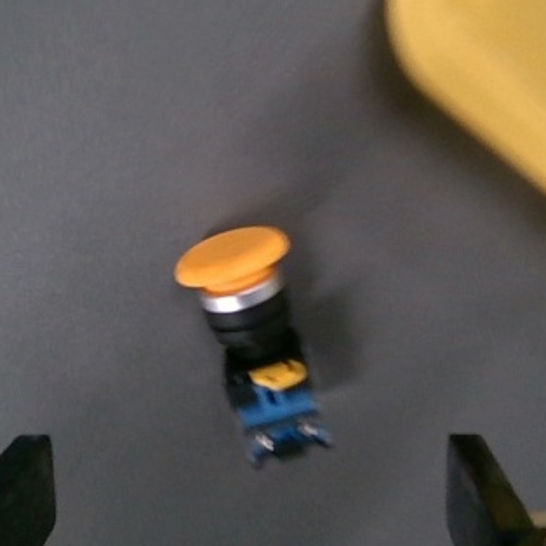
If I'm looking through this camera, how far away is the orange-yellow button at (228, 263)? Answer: It's roughly 21.4 centimetres from the lens.
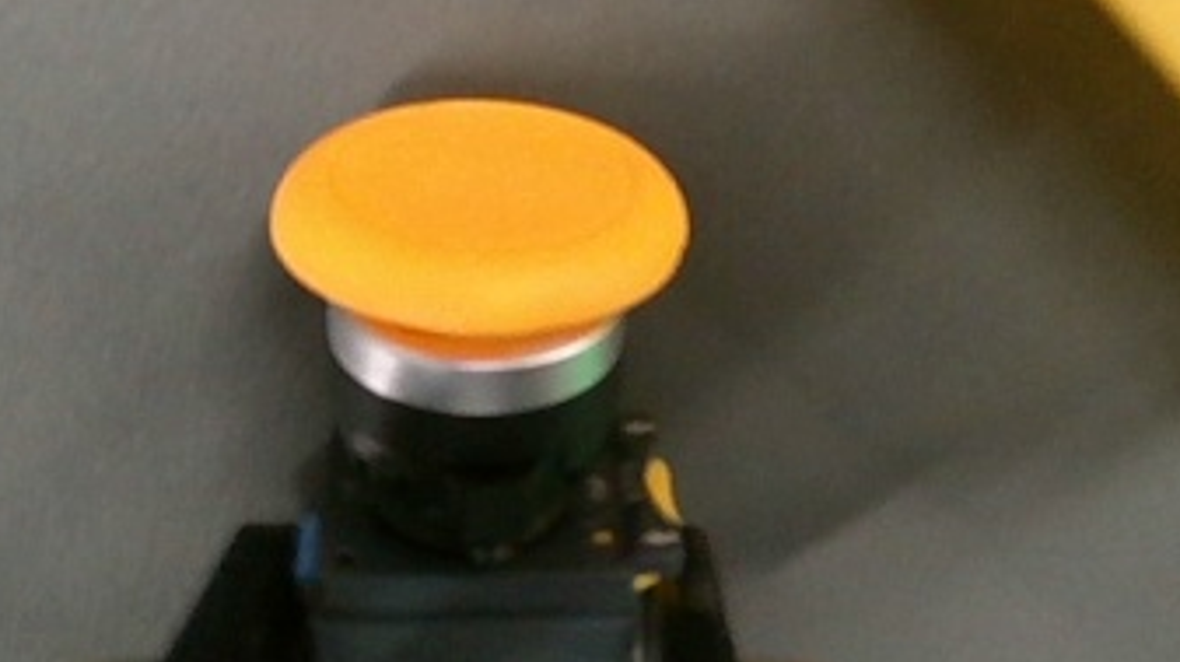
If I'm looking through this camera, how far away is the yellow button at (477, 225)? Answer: It's roughly 12.4 centimetres from the lens.
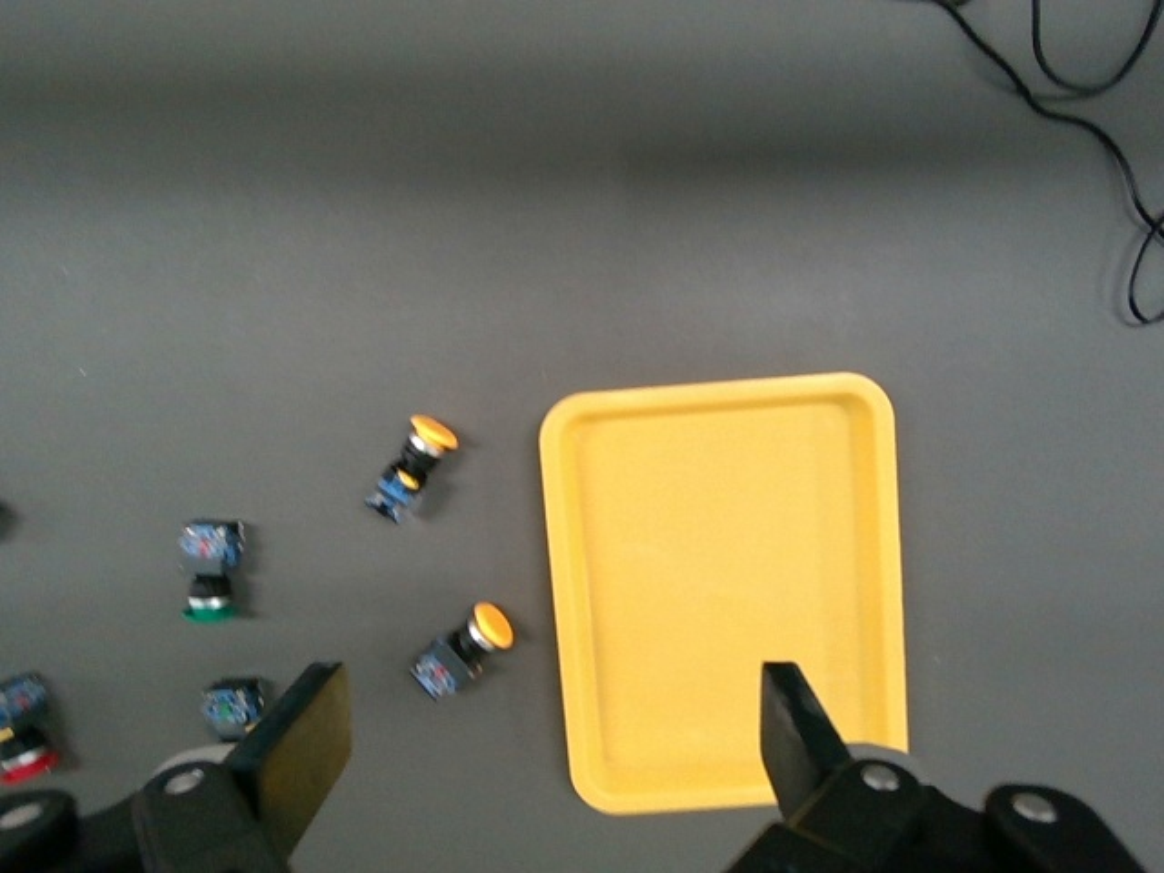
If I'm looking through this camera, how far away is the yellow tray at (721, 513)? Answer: It's roughly 55.9 centimetres from the lens.
